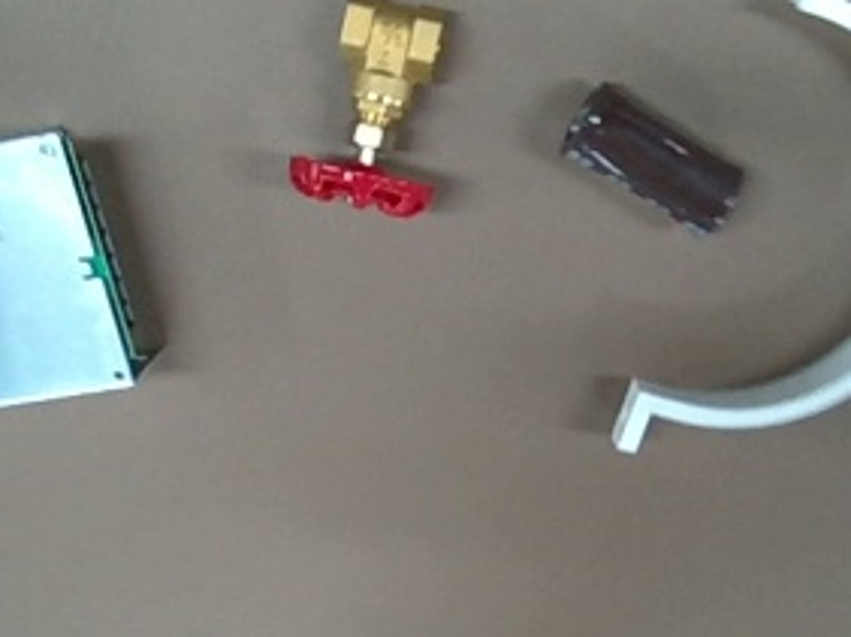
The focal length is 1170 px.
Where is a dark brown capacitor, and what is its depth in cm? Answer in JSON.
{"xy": [653, 161], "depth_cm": 41.6}
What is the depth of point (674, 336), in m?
0.463
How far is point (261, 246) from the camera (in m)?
0.462
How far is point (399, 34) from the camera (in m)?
0.405
